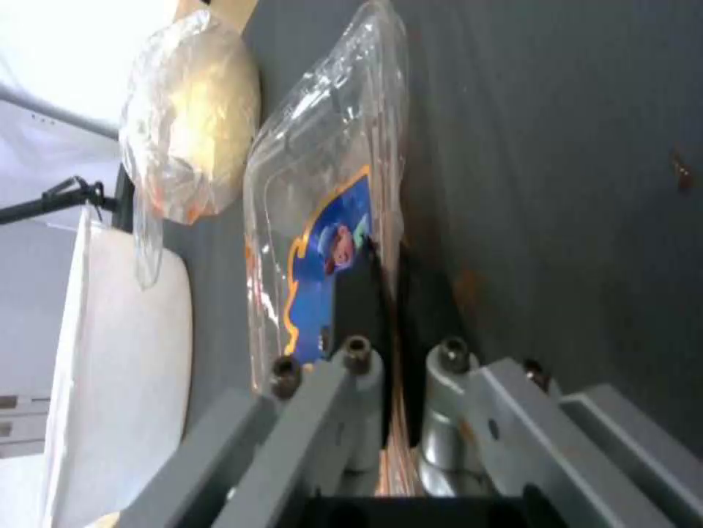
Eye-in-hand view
the surface at (258, 220) rearward offset from the surface at (669, 396) (meters): 0.118
camera depth of the surface at (39, 340) (meters): 0.931
camera range to the surface at (562, 303) (meters): 0.101
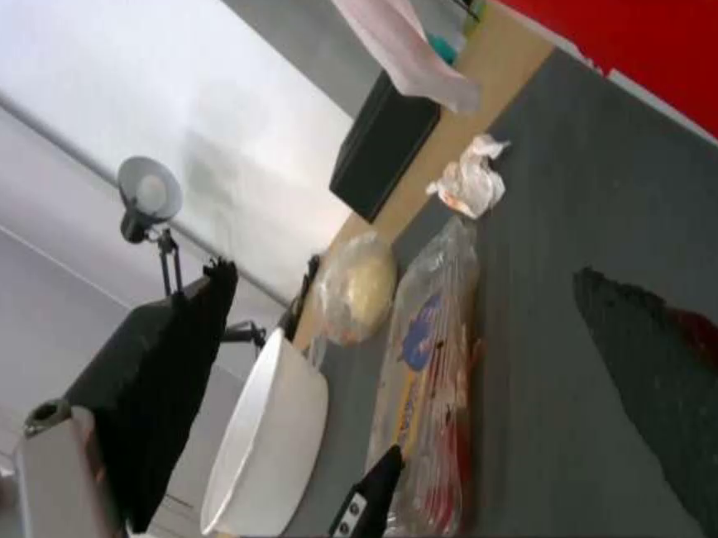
camera depth of the surface at (80, 357) (meters): 1.192
camera range to the surface at (424, 497) (meters): 0.277
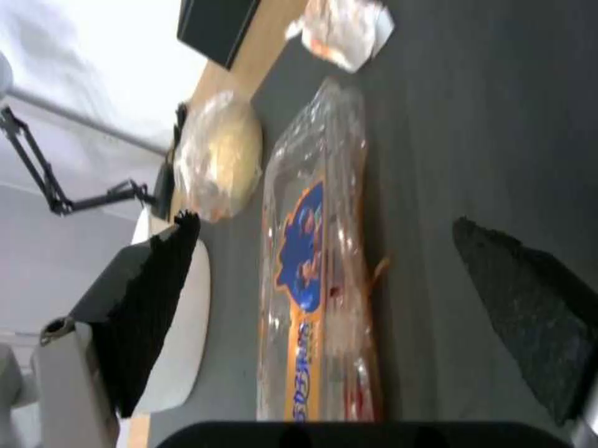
camera depth of the surface at (420, 126) (meters): 0.182
camera range to the surface at (405, 78) (meters): 0.197
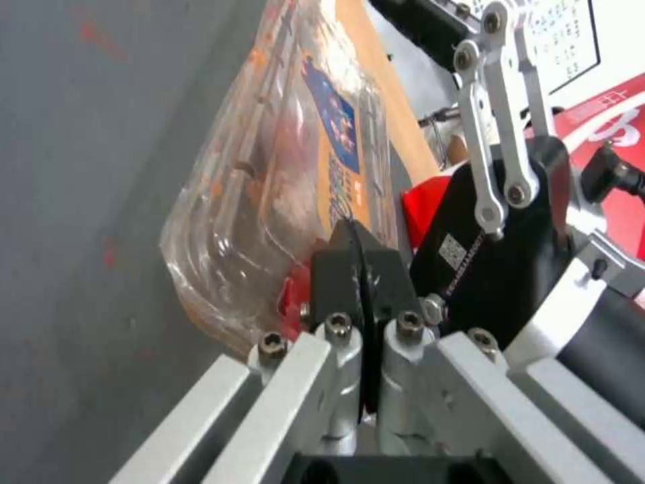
camera depth of the surface at (25, 439) (meters): 0.076
camera range to the surface at (399, 420) (meters): 0.099
